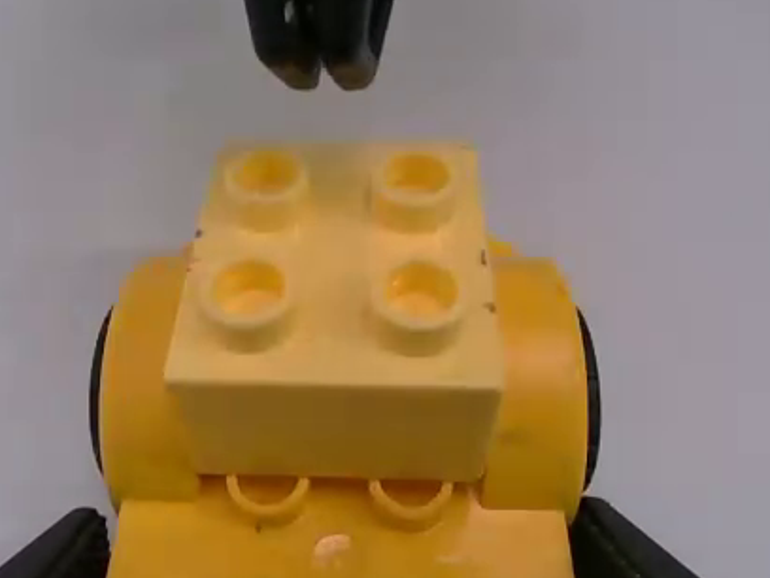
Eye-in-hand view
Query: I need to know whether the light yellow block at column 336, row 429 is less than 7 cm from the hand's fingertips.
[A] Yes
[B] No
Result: [A] Yes
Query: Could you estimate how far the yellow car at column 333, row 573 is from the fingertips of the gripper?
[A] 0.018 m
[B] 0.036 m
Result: [A] 0.018 m
